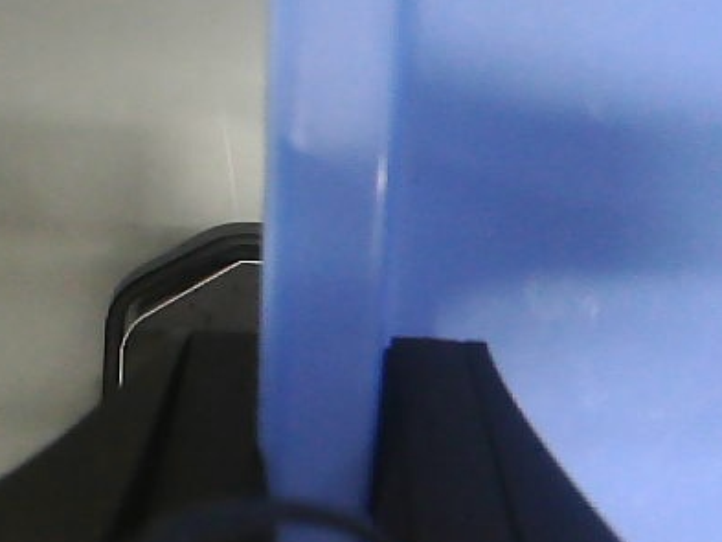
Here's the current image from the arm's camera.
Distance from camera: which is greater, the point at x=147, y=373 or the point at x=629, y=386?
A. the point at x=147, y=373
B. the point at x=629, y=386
B.
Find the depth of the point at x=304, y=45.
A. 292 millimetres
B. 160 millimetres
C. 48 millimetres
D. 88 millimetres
D.
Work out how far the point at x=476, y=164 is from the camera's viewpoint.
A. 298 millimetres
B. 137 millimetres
B.
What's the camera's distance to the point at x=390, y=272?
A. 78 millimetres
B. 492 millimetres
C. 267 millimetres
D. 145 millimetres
D.
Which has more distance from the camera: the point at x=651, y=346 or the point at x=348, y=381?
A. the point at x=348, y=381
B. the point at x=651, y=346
B.
